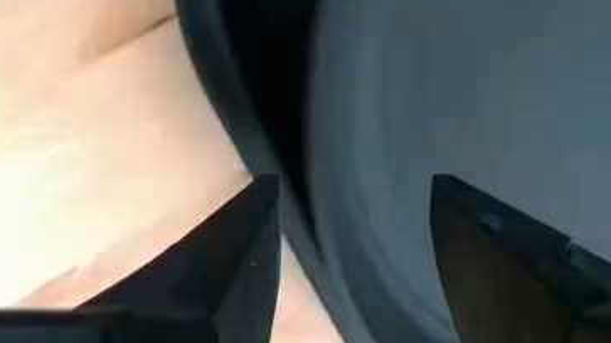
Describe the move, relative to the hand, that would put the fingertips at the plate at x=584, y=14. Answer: Right 73 mm; up 22 mm; forward 69 mm.
